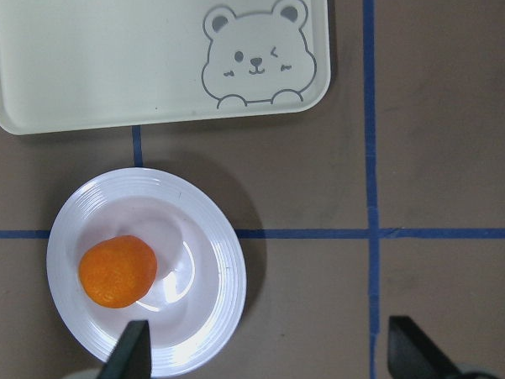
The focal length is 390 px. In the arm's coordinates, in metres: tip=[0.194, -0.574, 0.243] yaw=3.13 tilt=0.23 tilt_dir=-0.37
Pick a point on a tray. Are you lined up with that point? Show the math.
Tray: pixel (83, 56)
Where the gripper would land: (301, 233)
Gap right in the image ≈ -0.231 m
Gap up in the image ≈ 0.196 m
Image right, in the arm's axes = (cos(yaw), sin(yaw)) = (cos(3.13), sin(3.13)) = (-1.000, 0.012)
Image up, in the arm's axes = (-sin(yaw), cos(yaw)) = (-0.012, -1.000)
Move = gap right * image right + gap up * image up = -0.231 * (-1.000, 0.012) + 0.196 * (-0.012, -1.000) = (0.229, -0.199) m
Target = tip + move = (0.194, -0.574) + (0.229, -0.199) = (0.423, -0.773) m
Distance to move = sqrt(0.229^2 + (-0.199)^2) = 0.303 m
Lined up (within 0.02 m)? 0.303 >= 0.02, so no
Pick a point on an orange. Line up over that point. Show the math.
Orange: pixel (119, 266)
Where the gripper would land: (301, 233)
Gap right in the image ≈ -0.171 m
Gap up in the image ≈ -0.023 m
Image right, in the arm's axes = (cos(yaw), sin(yaw)) = (cos(3.13), sin(3.13)) = (-1.000, 0.012)
Image up, in the arm's axes = (-sin(yaw), cos(yaw)) = (-0.012, -1.000)
Move = gap right * image right + gap up * image up = -0.171 * (-1.000, 0.012) + (-0.023) * (-0.012, -1.000) = (0.171, 0.021) m
Target = tip + move = (0.194, -0.574) + (0.171, 0.021) = (0.365, -0.553) m
Distance to move = sqrt(0.171^2 + 0.021^2) = 0.172 m
Lined up before the move (within 0.02 m)? 0.172 >= 0.02, so no
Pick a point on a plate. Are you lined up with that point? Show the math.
Plate: pixel (192, 306)
Where the gripper would land: (301, 233)
Gap right in the image ≈ -0.120 m
Gap up in the image ≈ -0.079 m
Image right, in the arm's axes = (cos(yaw), sin(yaw)) = (cos(3.13), sin(3.13)) = (-1.000, 0.012)
Image up, in the arm's axes = (-sin(yaw), cos(yaw)) = (-0.012, -1.000)
Move = gap right * image right + gap up * image up = -0.120 * (-1.000, 0.012) + (-0.079) * (-0.012, -1.000) = (0.121, 0.078) m
Target = tip + move = (0.194, -0.574) + (0.121, 0.078) = (0.315, -0.496) m
Distance to move = sqrt(0.121^2 + 0.078^2) = 0.144 m
Lined up (within 0.02 m)? 0.144 >= 0.02, so no
